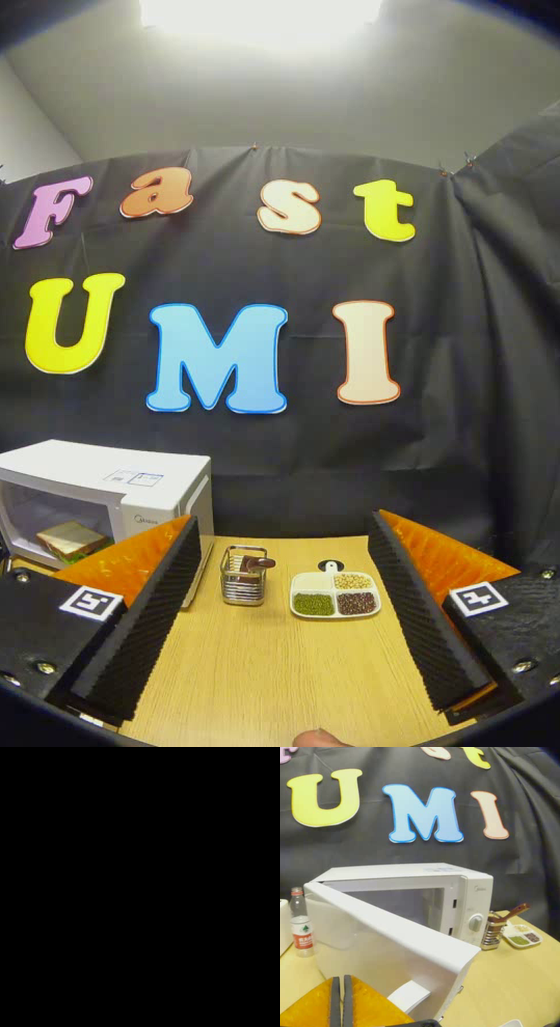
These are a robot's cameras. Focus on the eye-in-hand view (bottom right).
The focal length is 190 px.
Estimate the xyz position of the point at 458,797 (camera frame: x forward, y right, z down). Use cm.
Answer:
(82.7, 24.5, -49.5)

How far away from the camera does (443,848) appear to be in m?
0.82

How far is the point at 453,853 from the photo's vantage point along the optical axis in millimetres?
834

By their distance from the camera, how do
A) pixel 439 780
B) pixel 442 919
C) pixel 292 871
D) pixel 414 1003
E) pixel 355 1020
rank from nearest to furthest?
1. pixel 355 1020
2. pixel 414 1003
3. pixel 442 919
4. pixel 292 871
5. pixel 439 780

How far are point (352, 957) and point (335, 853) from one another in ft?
1.96

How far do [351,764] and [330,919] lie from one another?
843 millimetres

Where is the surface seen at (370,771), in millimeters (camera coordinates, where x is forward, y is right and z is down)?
(684, -157, -613)

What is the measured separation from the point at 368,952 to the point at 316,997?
86mm

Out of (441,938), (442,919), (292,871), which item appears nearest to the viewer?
(441,938)

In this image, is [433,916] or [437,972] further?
[433,916]

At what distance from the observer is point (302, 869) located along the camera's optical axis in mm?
630

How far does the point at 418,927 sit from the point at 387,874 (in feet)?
0.94

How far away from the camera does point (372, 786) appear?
695 millimetres

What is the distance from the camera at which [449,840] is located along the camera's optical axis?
822mm

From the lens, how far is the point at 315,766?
1.951ft

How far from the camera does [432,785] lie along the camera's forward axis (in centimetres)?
78.4

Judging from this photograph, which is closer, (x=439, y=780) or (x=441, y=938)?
(x=441, y=938)

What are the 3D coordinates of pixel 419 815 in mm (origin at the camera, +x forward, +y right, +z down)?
(771, 24, -350)

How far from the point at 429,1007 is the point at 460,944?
0.209ft

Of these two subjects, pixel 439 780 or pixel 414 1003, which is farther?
pixel 439 780

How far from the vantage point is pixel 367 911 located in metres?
0.19

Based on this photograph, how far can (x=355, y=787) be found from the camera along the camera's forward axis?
66.2 cm

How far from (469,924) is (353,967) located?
327 mm
